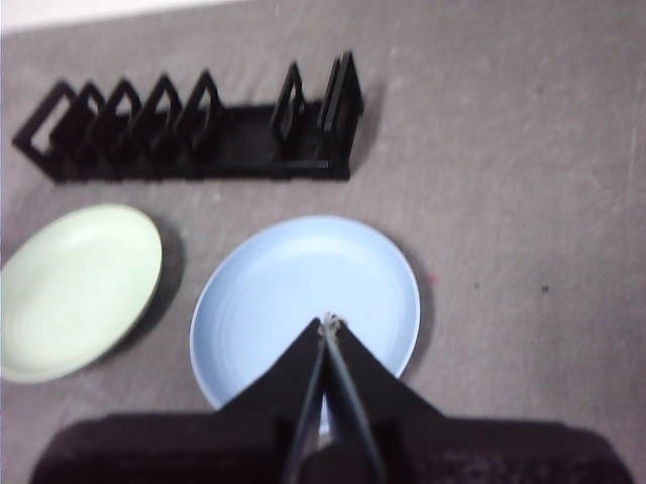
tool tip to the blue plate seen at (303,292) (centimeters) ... 29.2
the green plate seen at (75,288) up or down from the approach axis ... down
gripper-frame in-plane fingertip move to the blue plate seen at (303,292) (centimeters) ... 2.5 left; 12.6 down
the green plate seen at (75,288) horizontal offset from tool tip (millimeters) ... 271 left
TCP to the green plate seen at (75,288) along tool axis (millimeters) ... 321
